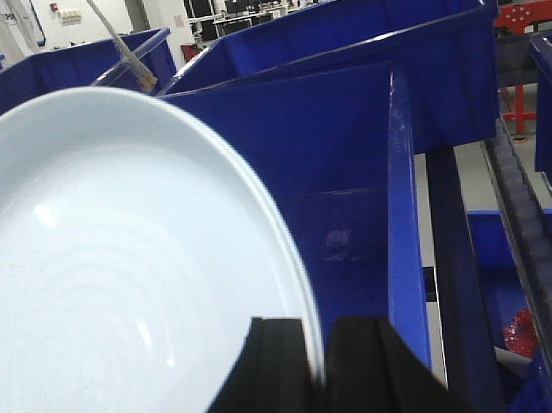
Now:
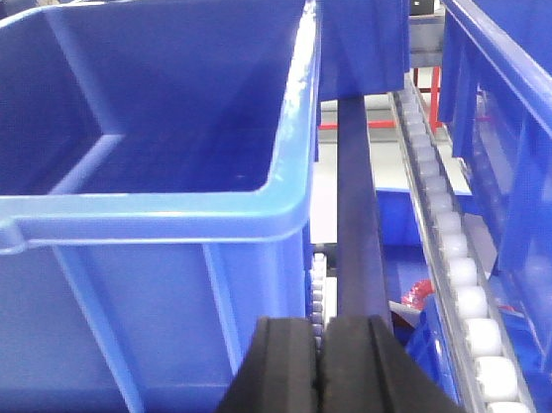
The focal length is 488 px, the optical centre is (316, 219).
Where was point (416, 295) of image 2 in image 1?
[519, 326]
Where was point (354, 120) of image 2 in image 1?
[445, 175]
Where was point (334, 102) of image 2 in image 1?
[422, 154]
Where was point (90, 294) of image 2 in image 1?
out of view
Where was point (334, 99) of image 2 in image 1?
[422, 151]
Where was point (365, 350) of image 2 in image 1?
on the gripper
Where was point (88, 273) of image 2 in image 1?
out of view
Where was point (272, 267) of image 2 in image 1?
out of view
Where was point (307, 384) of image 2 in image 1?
on the gripper
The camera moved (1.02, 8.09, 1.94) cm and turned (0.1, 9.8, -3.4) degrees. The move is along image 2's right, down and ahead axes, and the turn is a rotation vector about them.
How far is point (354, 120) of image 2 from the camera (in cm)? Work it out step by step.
Same point in image 1: (445, 175)
Lens distortion: small
Corrected for the turn = (445, 175) rotated by (-0.1, -9.8, 3.4) degrees = (361, 182)
Parallax in y = 182 - 120 = 62 px
Pixels from centre = 182 - 219 = -37 px
Depth = (focal length · move down - pixels from centre · move ahead) / parallax = (488 · 8.09 - (-37) · 1.94) / 62 = (3947.92 - (-71.78)) / 62 = 4019.7 / 62 = 64.8 cm
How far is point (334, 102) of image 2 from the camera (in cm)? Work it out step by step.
Same point in image 1: (422, 154)
Lens distortion: small
Corrected for the turn = (422, 154) rotated by (-0.1, -9.8, 3.4) degrees = (340, 160)
Parallax in y = 160 - 102 = 58 px
Pixels from centre = 160 - 219 = -59 px
Depth = (focal length · move down - pixels from centre · move ahead) / parallax = (488 · 8.09 - (-59) · 1.94) / 58 = (3947.92 - (-114.46)) / 58 = 4062.38 / 58 = 70.0 cm
